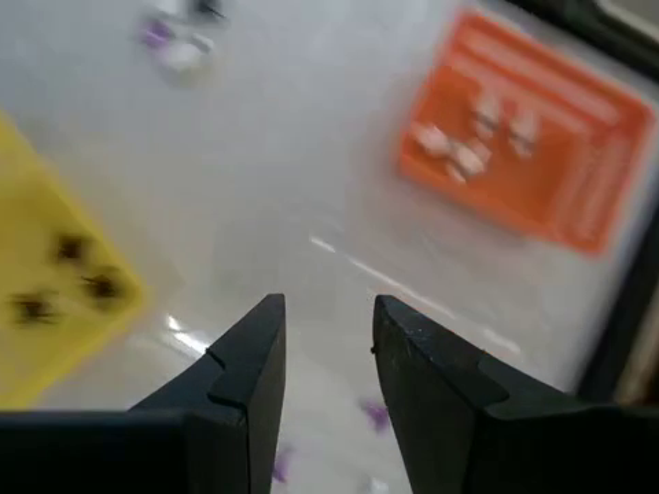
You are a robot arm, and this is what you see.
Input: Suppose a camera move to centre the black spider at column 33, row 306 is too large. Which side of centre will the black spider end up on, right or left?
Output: right
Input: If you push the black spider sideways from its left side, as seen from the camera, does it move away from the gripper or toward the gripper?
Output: toward the gripper
